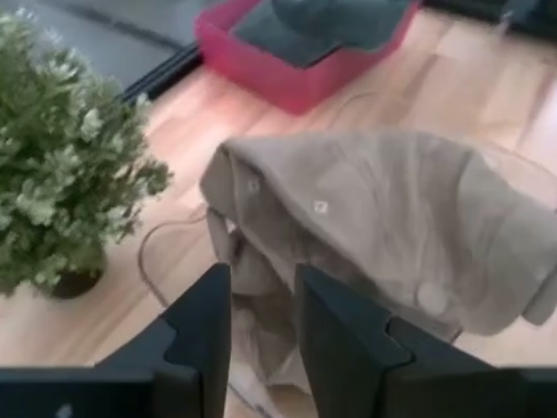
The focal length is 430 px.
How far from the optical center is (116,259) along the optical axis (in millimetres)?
381

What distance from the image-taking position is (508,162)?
48.9 cm

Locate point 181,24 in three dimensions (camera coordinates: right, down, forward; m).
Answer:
(-0.585, -1.103, 2.512)

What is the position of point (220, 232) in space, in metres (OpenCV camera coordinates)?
(-0.042, 0.017, 0.306)

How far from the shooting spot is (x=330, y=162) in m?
0.262

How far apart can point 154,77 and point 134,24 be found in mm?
2285

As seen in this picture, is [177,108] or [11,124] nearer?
[11,124]

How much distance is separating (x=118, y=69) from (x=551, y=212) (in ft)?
7.606

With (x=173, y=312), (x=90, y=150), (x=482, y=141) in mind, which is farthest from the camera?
(x=482, y=141)

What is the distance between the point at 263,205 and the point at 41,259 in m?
0.137

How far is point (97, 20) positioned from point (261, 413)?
2.798 meters

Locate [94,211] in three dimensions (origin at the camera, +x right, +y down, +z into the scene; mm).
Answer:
(-112, 2, 250)

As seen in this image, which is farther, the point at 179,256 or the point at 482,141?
the point at 482,141

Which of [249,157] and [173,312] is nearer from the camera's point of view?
[173,312]

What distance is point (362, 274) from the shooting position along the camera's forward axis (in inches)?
9.40

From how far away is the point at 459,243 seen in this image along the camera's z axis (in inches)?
9.96

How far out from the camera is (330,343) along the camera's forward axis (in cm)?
8.0

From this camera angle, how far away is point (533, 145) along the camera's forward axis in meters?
0.508

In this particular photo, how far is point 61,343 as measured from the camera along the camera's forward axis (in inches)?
12.93

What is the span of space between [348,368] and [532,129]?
543mm

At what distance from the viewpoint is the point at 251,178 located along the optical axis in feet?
0.888

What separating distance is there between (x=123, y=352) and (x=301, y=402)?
28.4cm

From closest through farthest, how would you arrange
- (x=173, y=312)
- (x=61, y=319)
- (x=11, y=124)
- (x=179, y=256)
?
(x=173, y=312) → (x=11, y=124) → (x=61, y=319) → (x=179, y=256)
